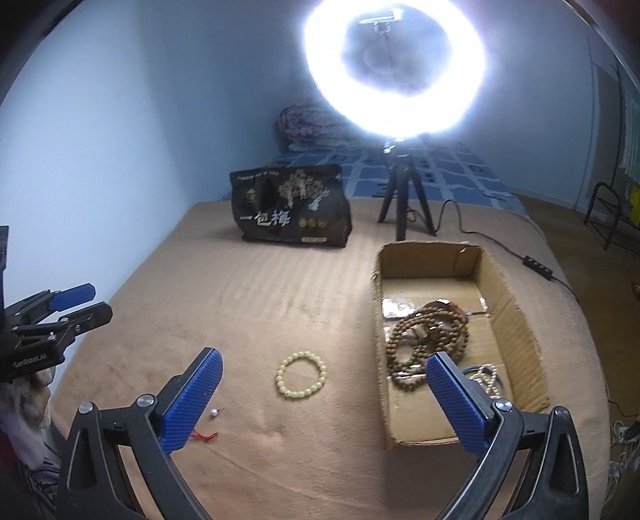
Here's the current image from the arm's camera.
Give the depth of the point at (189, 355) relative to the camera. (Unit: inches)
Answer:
12.1 in, roughly.
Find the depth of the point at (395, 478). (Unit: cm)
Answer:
The camera is 17.1 cm from the point at (395, 478).
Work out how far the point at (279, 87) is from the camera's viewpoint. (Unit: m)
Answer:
I'd estimate 1.008 m.
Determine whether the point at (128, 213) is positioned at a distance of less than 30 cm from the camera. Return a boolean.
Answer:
false
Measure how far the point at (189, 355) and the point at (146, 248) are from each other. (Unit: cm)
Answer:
Close to 40.7 cm.
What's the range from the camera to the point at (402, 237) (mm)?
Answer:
Close to 403 mm.
